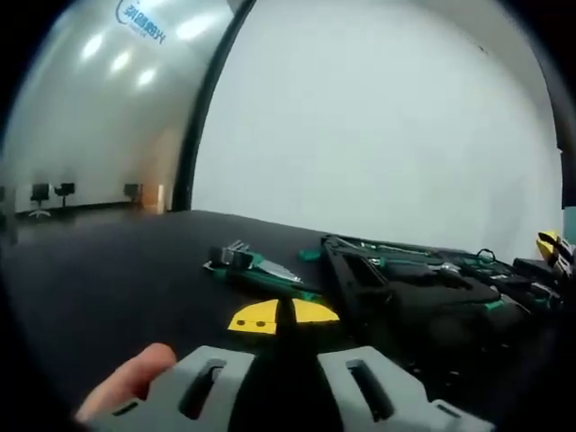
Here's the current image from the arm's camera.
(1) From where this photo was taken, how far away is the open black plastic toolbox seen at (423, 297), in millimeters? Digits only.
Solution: 136
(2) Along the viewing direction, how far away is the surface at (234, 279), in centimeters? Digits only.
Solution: 18.9
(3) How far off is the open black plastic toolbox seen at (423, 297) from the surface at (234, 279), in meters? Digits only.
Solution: 0.192
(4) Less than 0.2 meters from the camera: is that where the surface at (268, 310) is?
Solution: Yes.
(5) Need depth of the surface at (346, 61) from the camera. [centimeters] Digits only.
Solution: 55.5
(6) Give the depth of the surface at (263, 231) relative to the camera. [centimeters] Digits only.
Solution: 47.2
